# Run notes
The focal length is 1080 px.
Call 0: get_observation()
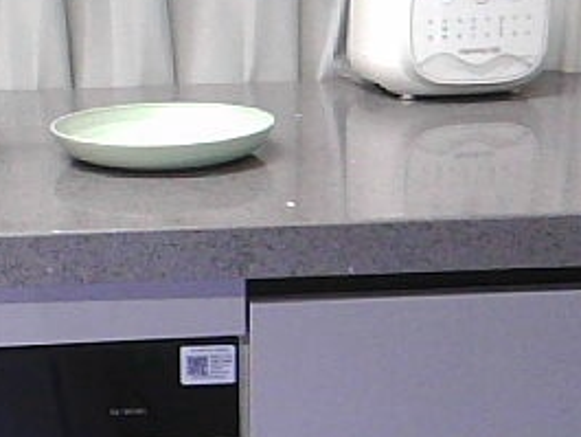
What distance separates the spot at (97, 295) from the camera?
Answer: 75.2 centimeters
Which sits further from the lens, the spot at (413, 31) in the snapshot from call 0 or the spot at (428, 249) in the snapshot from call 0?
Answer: the spot at (413, 31) in the snapshot from call 0
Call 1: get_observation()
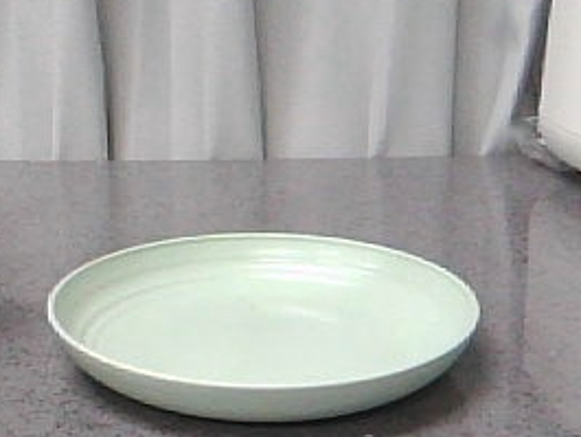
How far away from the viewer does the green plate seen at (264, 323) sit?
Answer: 52.4 centimeters
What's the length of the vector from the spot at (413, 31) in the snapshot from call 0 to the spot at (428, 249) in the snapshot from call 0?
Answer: 44.4 centimeters
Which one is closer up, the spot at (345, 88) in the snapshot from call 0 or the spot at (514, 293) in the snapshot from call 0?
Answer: the spot at (514, 293) in the snapshot from call 0
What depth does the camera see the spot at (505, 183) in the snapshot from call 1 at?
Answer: 82.7 centimeters
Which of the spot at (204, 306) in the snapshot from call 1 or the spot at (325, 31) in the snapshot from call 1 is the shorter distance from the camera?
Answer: the spot at (204, 306) in the snapshot from call 1
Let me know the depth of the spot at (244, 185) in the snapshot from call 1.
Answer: 81.8 centimeters
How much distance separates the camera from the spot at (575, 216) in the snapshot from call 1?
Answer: 73.6 centimeters
